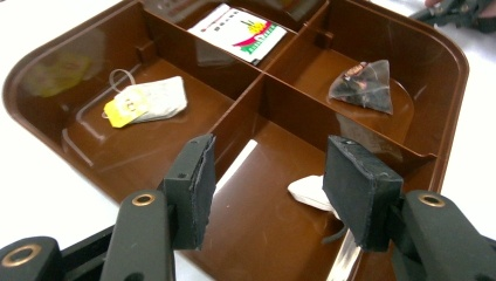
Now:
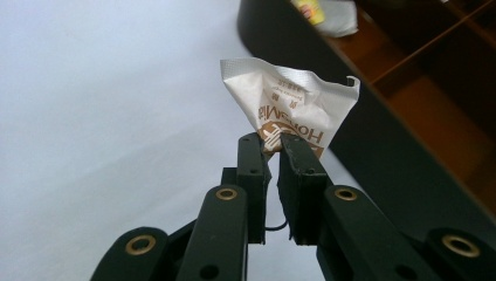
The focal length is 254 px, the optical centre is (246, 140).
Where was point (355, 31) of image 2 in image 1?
[185, 104]
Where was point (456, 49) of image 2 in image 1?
[274, 96]
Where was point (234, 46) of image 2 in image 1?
[60, 168]
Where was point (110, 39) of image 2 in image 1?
out of view
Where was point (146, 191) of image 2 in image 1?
out of view
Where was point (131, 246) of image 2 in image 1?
on the gripper
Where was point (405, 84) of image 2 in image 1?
[250, 139]
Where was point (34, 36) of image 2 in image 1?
out of view
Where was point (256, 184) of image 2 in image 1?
on the gripper
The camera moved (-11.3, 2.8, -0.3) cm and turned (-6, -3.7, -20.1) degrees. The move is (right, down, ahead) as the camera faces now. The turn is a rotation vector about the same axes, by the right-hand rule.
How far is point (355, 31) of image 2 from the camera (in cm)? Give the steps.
Same point in image 1: (185, 104)
Lens distortion: small
Corrected for the turn = (185, 104) rotated by (6, 3.7, 20.1) degrees = (221, 61)
Parallax in x = 221 - 355 = -134 px
Pixels from centre = 221 - 246 = -25 px
Depth = (focal length * move right - pixels from centre * move ahead) / parallax = (254 * (-11.3) - (-25) * (-0.3)) / (-134) = (-2870.2 - 7.5) / (-134) = -2877.7 / (-134) = 21.5 cm
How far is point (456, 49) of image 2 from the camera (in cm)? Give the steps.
Same point in image 1: (274, 96)
Lens distortion: small
Corrected for the turn = (274, 96) rotated by (6, 3.7, 20.1) degrees = (310, 84)
Parallax in x = 310 - 456 = -146 px
Pixels from centre = 310 - 246 = 64 px
Depth = (focal length * move right - pixels from centre * move ahead) / parallax = (254 * (-11.3) - 64 * (-0.3)) / (-146) = (-2870.2 - (-19.2)) / (-146) = -2851 / (-146) = 19.5 cm
